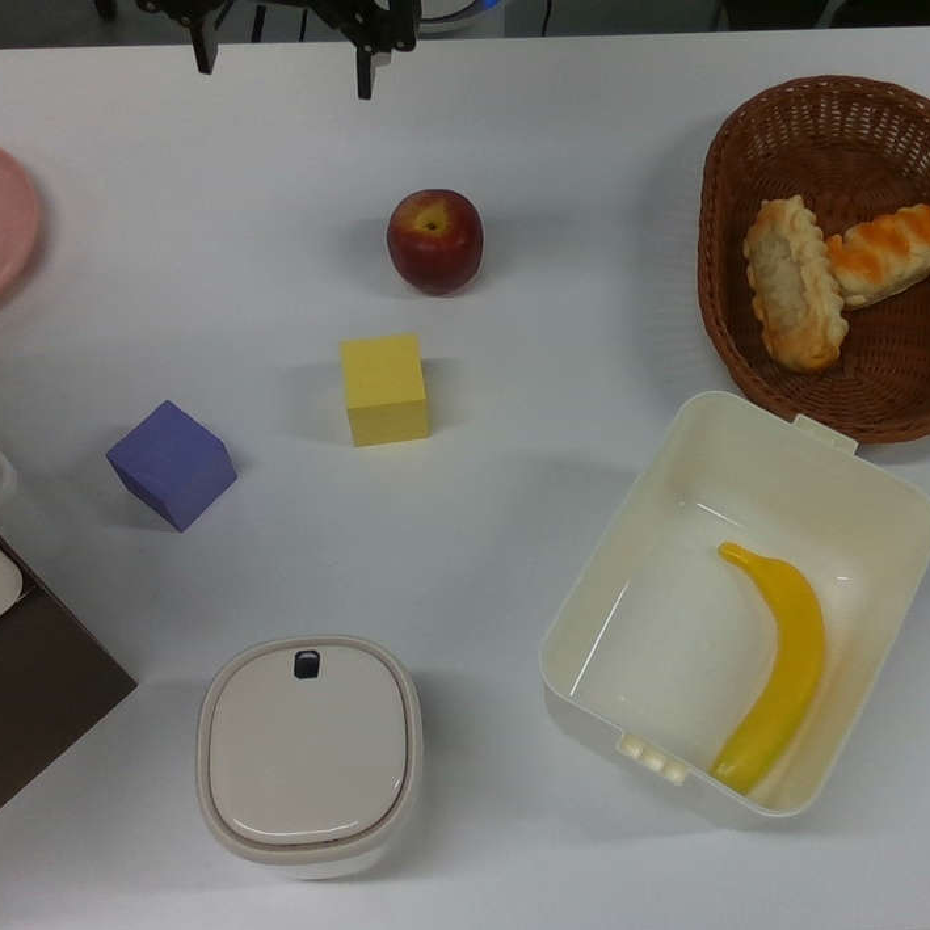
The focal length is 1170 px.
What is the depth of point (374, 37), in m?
0.639
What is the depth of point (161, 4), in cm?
63.3
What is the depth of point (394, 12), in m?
0.618
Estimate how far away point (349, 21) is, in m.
0.624
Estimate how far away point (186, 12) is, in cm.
63.5
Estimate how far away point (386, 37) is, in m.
0.642
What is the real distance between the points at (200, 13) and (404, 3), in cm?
11.6
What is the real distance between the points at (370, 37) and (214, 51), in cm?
10.7
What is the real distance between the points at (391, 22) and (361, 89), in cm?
5.8
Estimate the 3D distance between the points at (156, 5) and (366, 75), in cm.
11.7
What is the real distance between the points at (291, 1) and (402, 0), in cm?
6.1
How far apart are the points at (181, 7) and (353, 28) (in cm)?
9.4
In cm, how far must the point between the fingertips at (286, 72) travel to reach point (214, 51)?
4.3
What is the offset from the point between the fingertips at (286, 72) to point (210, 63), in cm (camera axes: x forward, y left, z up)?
-0.8, 4.3, 0.3
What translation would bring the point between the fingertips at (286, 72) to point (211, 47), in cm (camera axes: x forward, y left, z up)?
-0.9, 4.2, 1.1
